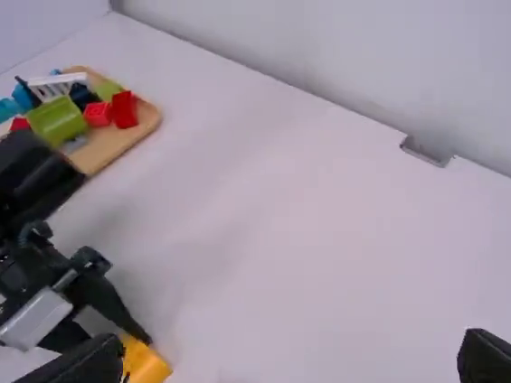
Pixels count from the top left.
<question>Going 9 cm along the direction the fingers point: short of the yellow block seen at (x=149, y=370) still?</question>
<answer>yes</answer>
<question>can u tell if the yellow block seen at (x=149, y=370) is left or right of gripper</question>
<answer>Left.</answer>
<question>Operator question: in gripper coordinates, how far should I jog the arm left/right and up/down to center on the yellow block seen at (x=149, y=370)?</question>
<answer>Left: 13.0 cm, down: 19.2 cm.</answer>
